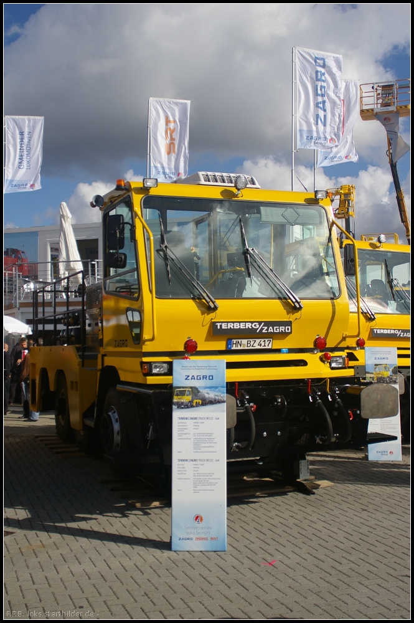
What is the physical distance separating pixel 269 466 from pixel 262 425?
115cm

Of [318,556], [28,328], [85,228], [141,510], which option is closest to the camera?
[318,556]

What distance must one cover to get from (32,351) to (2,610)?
832 centimetres

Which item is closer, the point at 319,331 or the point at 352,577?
the point at 352,577

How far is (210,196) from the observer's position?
6672 mm

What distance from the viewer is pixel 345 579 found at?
181 inches

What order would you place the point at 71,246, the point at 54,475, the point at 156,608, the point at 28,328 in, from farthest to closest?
the point at 71,246 > the point at 28,328 > the point at 54,475 > the point at 156,608

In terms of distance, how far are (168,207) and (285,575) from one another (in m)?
3.77

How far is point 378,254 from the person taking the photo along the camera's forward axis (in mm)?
11375

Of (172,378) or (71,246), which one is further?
(71,246)

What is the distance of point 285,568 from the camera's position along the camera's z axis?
15.8 feet

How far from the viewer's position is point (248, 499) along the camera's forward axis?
6977 millimetres

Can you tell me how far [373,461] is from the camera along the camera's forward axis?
9.02 metres

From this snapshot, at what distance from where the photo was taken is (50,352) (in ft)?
34.6

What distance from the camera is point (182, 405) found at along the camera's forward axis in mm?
5293

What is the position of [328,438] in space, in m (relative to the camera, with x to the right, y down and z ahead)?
(1.33, 1.39, 6.58)

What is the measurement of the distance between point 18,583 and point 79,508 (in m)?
2.08

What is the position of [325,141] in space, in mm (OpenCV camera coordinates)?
(3265, -4658, 16469)

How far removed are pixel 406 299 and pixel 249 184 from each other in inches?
212

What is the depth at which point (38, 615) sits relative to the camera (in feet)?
13.1

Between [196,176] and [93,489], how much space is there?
4.01m

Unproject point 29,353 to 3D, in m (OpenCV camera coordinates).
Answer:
(-3.68, 0.87, 12.44)

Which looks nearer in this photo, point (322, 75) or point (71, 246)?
point (322, 75)
